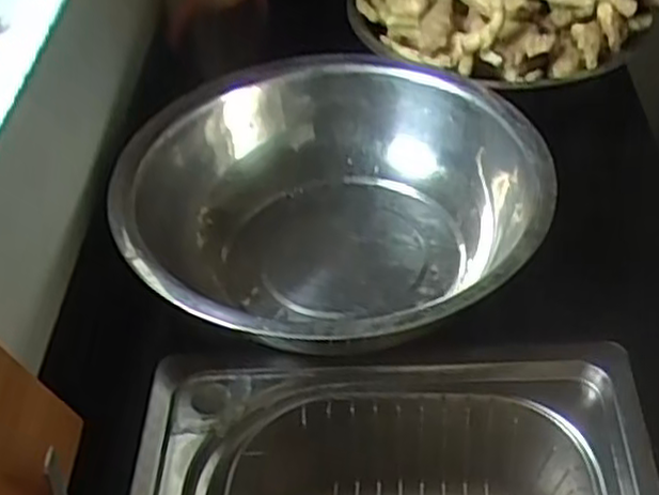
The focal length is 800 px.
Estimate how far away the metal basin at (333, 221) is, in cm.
74.9
